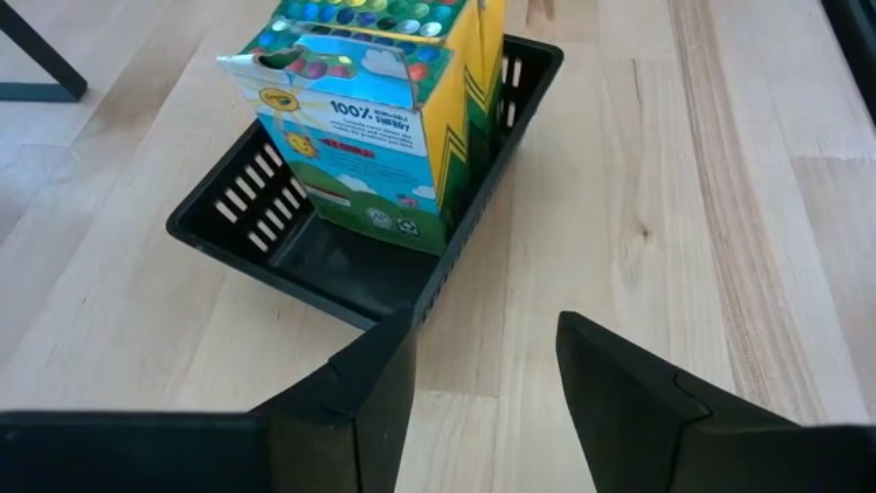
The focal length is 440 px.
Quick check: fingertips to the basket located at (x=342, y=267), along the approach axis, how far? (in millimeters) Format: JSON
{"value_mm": 109}
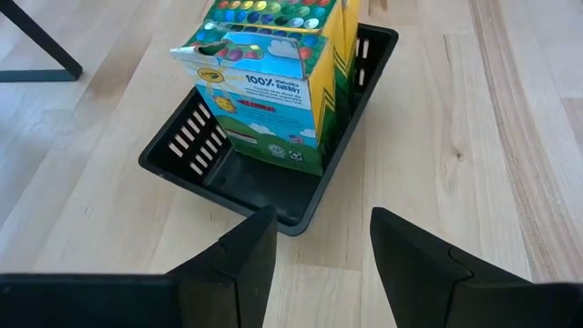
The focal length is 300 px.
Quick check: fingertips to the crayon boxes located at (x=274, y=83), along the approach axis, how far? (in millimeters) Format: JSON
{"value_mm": 48}
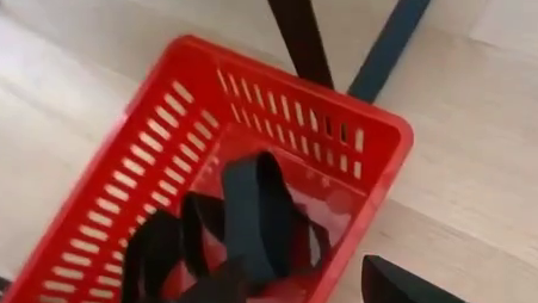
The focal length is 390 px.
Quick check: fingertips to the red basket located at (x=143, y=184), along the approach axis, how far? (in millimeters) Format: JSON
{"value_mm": 80}
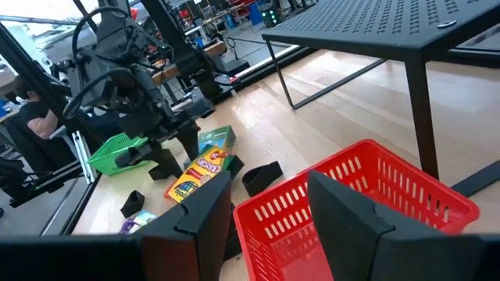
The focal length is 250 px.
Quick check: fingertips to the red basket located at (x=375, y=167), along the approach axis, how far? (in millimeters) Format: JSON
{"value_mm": 125}
